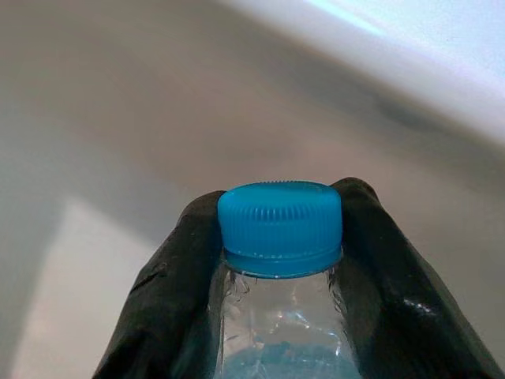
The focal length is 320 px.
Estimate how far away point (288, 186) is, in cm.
7.9
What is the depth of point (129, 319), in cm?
5.7
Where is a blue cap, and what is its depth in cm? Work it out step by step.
Location: (279, 230)
Endpoints: (220, 233), (343, 226)
Apparent span = sqrt((343 - 220)**2 + (233 - 226)**2) = 123 px
True span ~ 2.9 cm
Distance = focal length * true span / apparent span = 320 * 2.9 / 123 = 7.5 cm
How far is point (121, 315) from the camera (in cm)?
5.9
